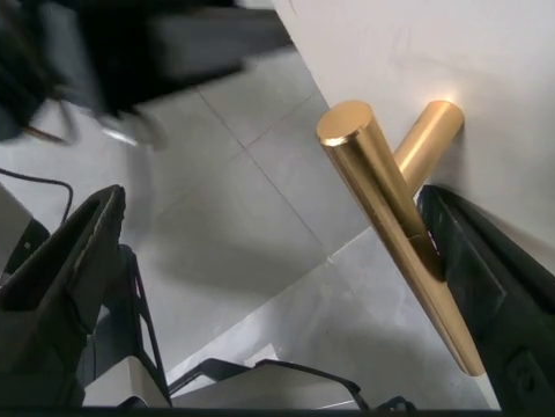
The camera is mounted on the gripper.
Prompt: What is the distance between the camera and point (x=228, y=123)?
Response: I'd say 23.1 in.

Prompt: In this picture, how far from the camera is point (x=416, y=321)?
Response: Approximately 30.1 in.

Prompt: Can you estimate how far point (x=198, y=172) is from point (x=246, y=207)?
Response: It's about 4.9 in.

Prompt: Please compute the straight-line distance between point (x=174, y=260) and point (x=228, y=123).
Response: 12.7 in or so.

